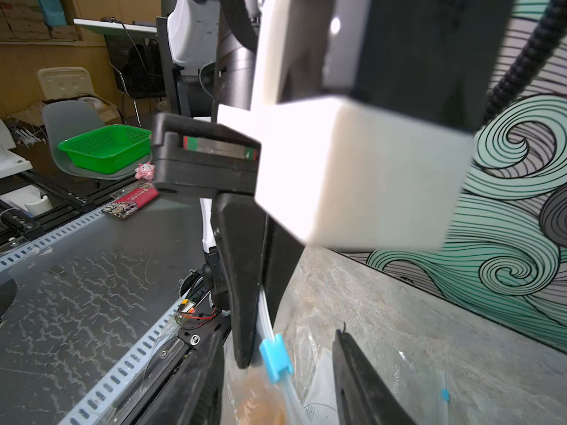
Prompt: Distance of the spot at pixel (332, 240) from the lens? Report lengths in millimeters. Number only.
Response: 40

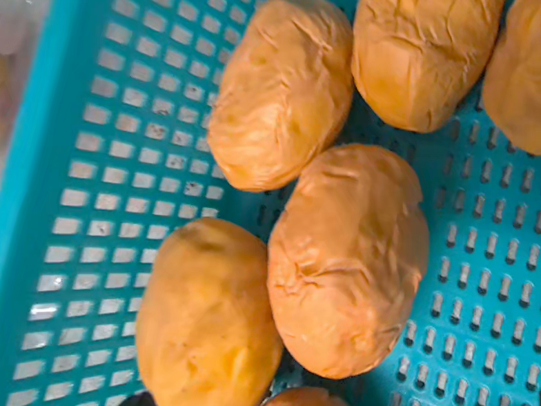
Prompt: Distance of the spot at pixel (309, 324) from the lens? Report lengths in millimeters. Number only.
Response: 184

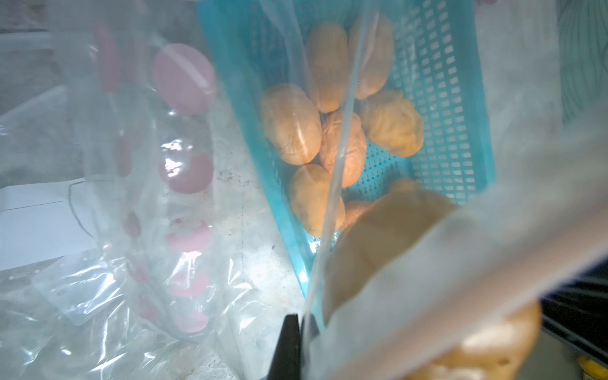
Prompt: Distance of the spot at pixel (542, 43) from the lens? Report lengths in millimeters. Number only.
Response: 432

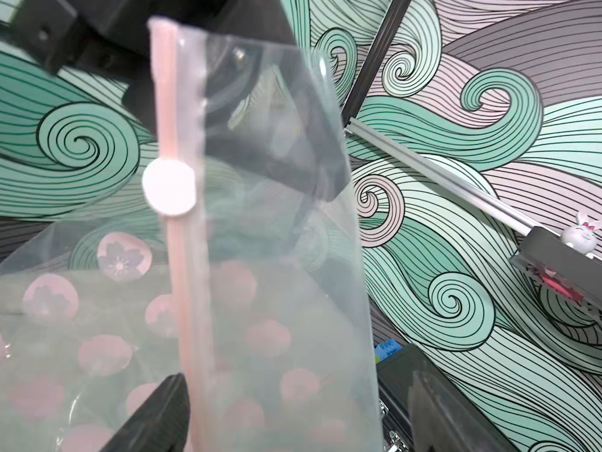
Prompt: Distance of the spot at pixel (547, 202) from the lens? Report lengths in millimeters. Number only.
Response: 524

